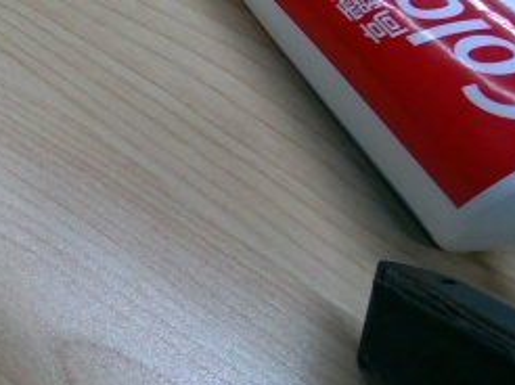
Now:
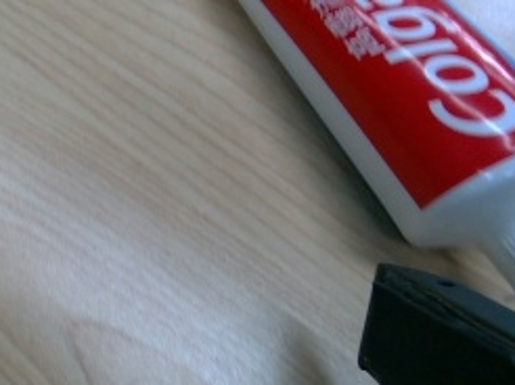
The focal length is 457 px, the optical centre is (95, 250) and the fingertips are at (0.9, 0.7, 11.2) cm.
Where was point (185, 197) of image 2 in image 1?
[187, 200]
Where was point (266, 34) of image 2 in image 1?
[270, 25]
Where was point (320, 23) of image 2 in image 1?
[332, 7]
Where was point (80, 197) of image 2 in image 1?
[71, 202]
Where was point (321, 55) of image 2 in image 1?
[333, 42]
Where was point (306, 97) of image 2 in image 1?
[316, 91]
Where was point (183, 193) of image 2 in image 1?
[185, 196]
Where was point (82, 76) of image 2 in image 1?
[72, 72]
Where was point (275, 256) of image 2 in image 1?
[289, 264]
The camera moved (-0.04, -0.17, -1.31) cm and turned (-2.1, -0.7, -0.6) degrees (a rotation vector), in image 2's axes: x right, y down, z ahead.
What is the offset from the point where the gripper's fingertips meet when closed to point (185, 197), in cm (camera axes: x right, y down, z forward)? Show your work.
Match in image 1: (187, 200)
Lens distortion: small
With the camera's turn undone = (187, 200) rotated by (2.1, 0.7, 0.6) degrees = (194, 184)
Shift in y = 184 − 197 = -13 px
Pixels from centre = 184 − 250 = -66 px
Depth = (focal length × move down − pixels from centre × move ahead) ÷ shift = (457 × (-0.17) − (-66) × (-1.31)) ÷ (-13) = (-77.69 − 86.46) ÷ (-13) = -164.15 ÷ (-13) = 12.6 cm
Right of the camera = (x − centre x) × depth ÷ focal length = (185 − 95) × 12.6 ÷ 457 = 2.5 cm
Down from the camera = (y − centre y) × depth ÷ focal length = (197 − 250) × 12.6 ÷ 457 = -1.5 cm
From the fingertips = (right, down, depth) − fingertips = (2.5, -1.5, 12.6) − (0.9, 0.7, 11.2) = (1.6, -2.2, 1.4) cm
Between the fingers? no
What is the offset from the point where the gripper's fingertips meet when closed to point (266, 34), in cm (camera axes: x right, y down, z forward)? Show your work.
Match in image 1: (270, 25)
Lens distortion: small
With the camera's turn undone = (270, 25) rotated by (2.1, 0.7, 0.6) degrees = (282, 5)
Shift in y = 5 − 34 = -29 px
Pixels from centre = 5 − 250 = -245 px
Depth = (focal length × move down − pixels from centre × move ahead) ÷ shift = (457 × (-0.17) − (-245) × (-1.31)) ÷ (-29) = (-77.69 − 320.95) ÷ (-29) = -398.64 ÷ (-29) = 13.7 cm
Right of the camera = (x − centre x) × depth ÷ focal length = (266 − 95) × 13.7 ÷ 457 = 5.1 cm
Down from the camera = (y − centre y) × depth ÷ focal length = (34 − 250) × 13.7 ÷ 457 = -6.5 cm
From the fingertips = (right, down, depth) − fingertips = (5.1, -6.5, 13.7) − (0.9, 0.7, 11.2) = (4.2, -7.2, 2.5) cm
Between the fingers? no
